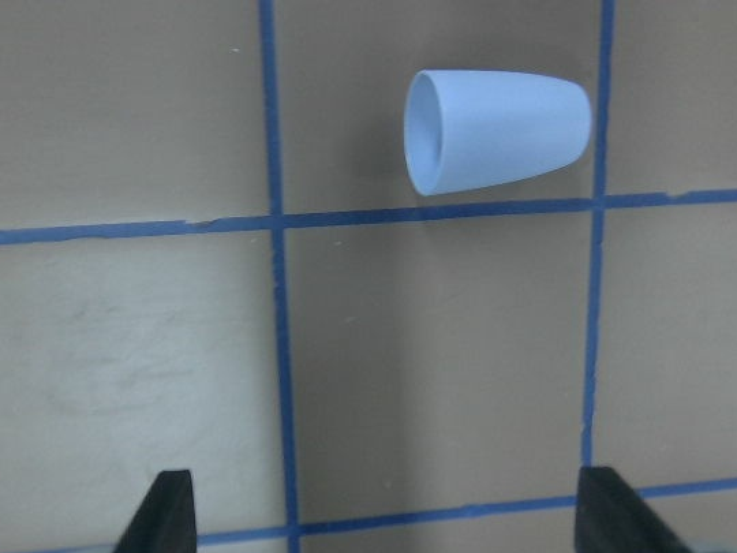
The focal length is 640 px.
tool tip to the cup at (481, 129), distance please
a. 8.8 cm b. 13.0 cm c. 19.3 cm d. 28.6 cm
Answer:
d
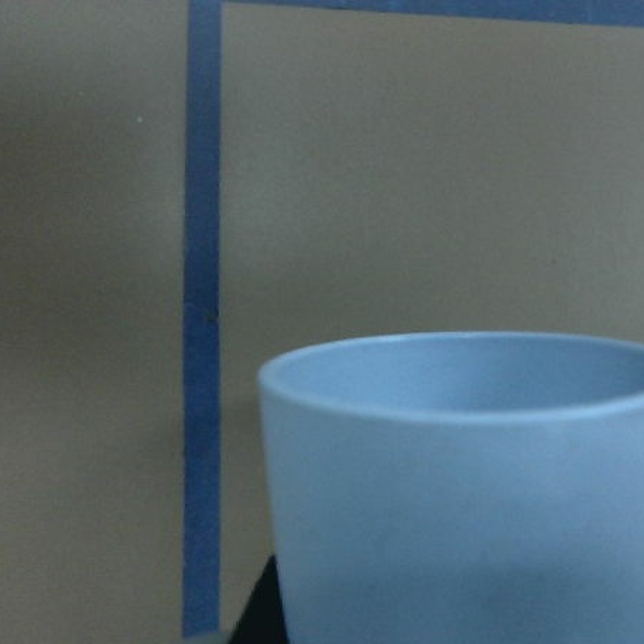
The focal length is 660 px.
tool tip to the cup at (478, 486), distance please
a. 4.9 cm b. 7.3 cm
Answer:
a
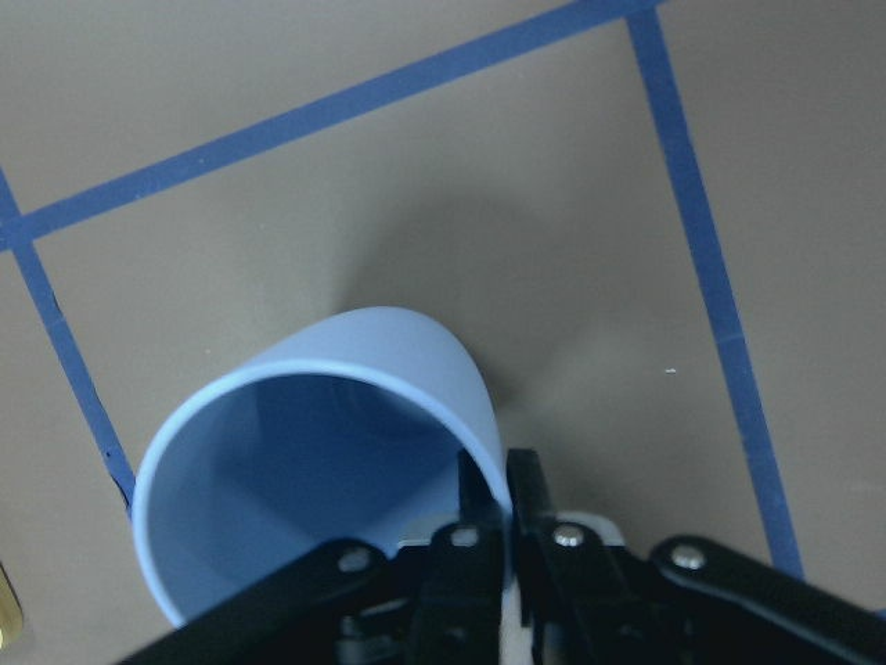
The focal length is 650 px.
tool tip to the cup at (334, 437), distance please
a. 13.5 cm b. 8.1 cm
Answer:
b
